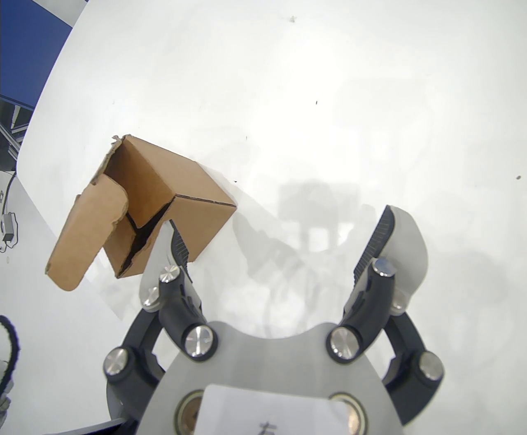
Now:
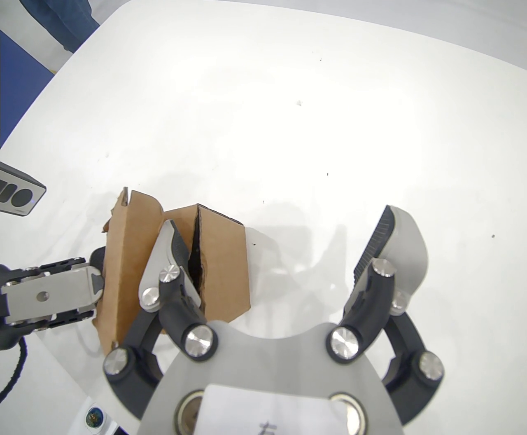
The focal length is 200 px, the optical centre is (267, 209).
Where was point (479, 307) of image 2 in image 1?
[478, 258]
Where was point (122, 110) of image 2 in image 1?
[123, 55]
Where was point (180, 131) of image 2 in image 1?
[172, 68]
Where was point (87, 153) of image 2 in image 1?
[98, 102]
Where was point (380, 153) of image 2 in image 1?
[385, 70]
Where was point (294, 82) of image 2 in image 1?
out of view
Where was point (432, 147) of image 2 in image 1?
[455, 59]
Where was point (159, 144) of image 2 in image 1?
[154, 85]
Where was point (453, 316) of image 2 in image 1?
[441, 264]
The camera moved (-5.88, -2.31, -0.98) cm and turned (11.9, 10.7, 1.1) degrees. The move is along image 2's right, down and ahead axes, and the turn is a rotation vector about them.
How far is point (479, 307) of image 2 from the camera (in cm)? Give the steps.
In image 1: (478, 258)
Lens distortion: too large to triangulate
Estimated depth: about 16.5 cm
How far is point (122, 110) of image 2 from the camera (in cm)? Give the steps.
In image 1: (123, 55)
Lens distortion: too large to triangulate
Estimated depth: about 29.9 cm
